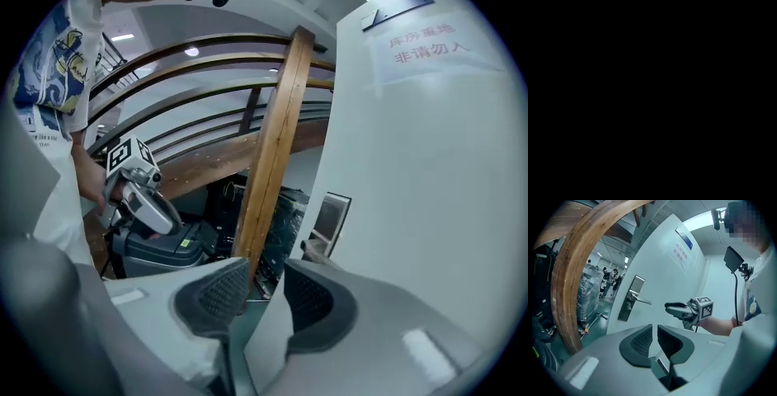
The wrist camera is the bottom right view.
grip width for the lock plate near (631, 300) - 6.6 centimeters
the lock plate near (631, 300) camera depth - 34.8 centimeters
